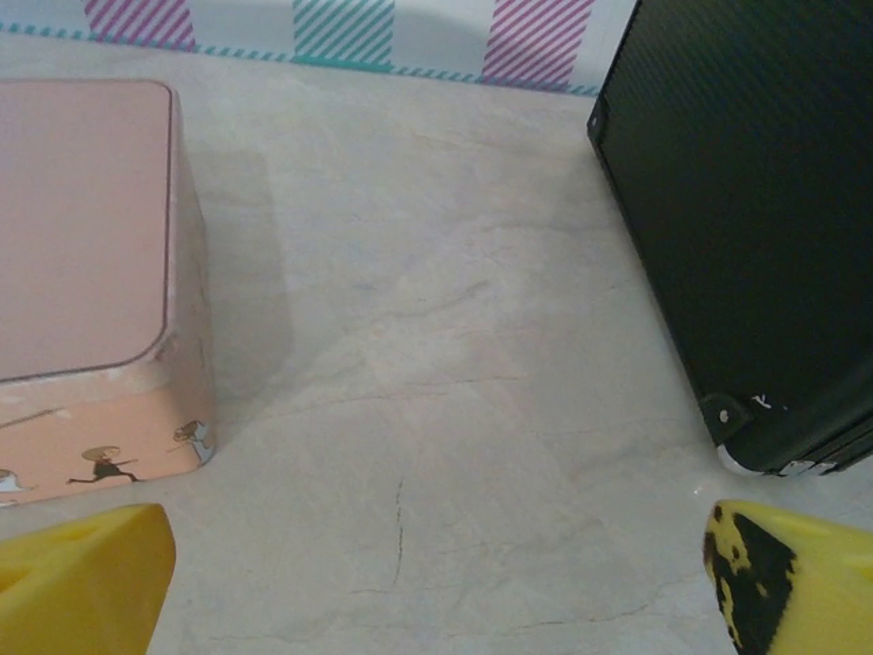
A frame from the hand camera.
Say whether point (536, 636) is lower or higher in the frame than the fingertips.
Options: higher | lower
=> lower
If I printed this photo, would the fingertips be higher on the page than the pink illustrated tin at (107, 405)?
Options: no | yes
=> no
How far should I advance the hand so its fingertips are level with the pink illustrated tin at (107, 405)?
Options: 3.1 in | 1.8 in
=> 3.1 in
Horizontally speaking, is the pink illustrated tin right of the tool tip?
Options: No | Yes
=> No
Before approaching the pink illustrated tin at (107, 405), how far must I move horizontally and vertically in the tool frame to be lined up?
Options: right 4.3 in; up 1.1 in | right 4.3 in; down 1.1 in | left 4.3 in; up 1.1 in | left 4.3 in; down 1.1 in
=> left 4.3 in; down 1.1 in
